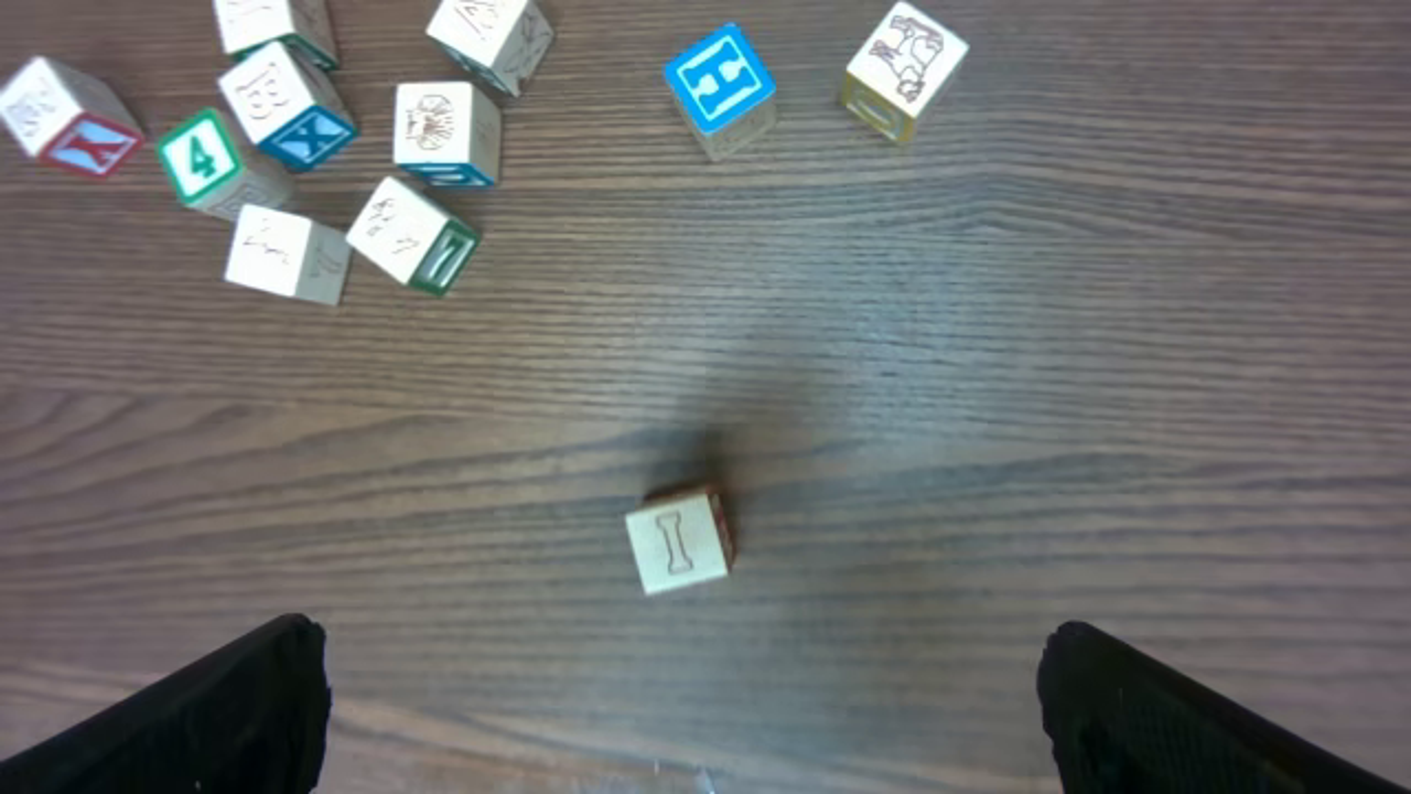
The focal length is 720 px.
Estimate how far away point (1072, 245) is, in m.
0.26
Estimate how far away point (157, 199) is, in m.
0.31
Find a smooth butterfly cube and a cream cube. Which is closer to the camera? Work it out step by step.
Smooth butterfly cube: at (909, 58), depth ≈ 23.7 cm
Cream cube: at (292, 252), depth ≈ 26.7 cm
Compare the depths: 23.7 < 26.7
Closer: smooth butterfly cube
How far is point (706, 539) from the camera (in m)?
0.24
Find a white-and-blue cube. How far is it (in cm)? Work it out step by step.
Position in the image: (717, 76)
Opposite edges: (696, 45), (753, 139)
Span in the image = √((753 - 696)² + (139 - 45)²) = 110 px
Physical span ≈ 3.8 cm
Distance = focal length · physical span / span in the image = 720 · 3.8 / 110 = 24.9 cm
